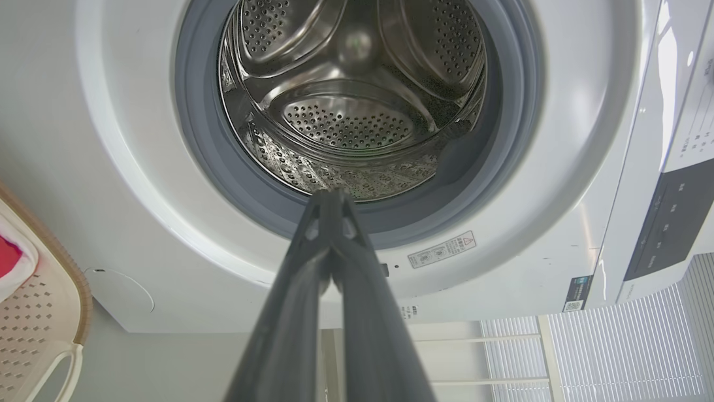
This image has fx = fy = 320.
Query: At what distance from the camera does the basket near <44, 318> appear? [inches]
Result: 13.8 in.
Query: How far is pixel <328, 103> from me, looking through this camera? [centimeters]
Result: I'd estimate 70.3 cm.
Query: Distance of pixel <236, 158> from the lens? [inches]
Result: I'd say 15.0 in.
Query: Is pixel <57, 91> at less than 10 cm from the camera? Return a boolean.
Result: false
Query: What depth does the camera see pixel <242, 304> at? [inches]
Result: Pixel <242, 304> sits about 18.2 in away.
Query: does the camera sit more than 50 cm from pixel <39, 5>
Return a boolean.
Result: false
